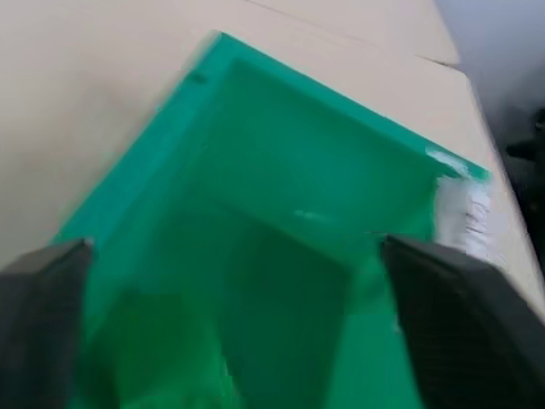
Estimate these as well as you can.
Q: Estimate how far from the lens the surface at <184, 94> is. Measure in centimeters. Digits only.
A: 17
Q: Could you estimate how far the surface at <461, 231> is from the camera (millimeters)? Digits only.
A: 172
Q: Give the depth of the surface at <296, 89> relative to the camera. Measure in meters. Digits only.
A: 0.20
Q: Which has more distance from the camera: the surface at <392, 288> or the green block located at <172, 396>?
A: green block located at <172, 396>
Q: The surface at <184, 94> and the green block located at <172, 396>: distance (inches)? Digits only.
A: 4
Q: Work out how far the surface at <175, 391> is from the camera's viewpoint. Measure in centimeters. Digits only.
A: 16
